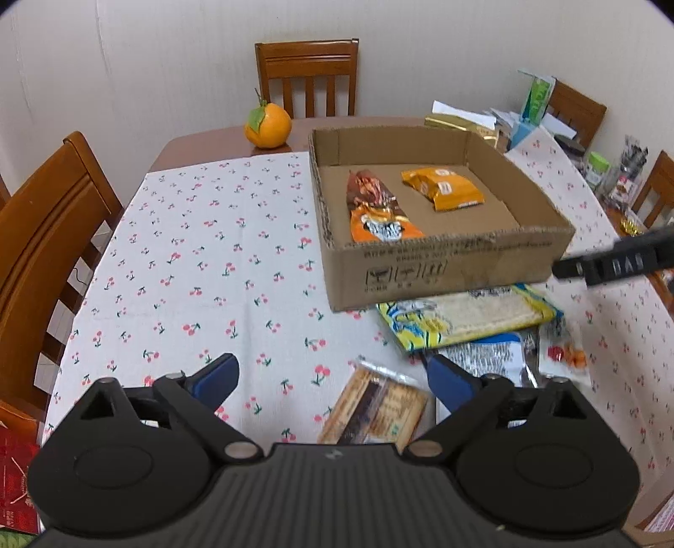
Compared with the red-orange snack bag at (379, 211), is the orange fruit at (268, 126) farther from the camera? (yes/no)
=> Yes.
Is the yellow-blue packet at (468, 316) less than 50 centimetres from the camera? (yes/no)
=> Yes.
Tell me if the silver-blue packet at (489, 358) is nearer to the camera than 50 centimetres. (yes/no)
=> Yes.
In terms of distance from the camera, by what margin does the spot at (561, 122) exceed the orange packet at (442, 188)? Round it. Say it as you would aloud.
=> Seventy-one centimetres.
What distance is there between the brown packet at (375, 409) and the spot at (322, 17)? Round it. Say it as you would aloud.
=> One hundred thirty centimetres.
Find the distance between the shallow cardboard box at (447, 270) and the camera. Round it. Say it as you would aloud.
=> Twenty-six centimetres.
